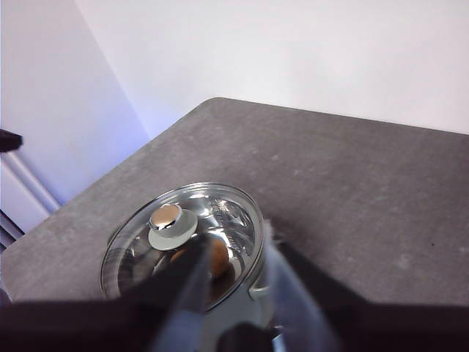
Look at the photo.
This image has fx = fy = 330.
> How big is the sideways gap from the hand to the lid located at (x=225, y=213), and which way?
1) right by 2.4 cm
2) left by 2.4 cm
2)
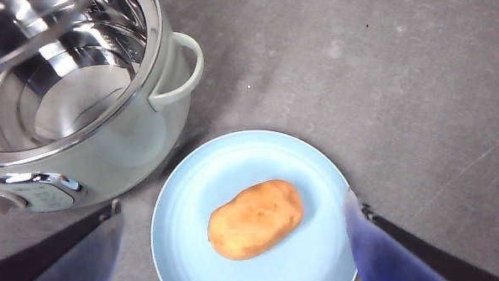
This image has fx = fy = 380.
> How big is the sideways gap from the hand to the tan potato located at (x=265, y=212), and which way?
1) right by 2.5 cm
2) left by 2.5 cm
1)
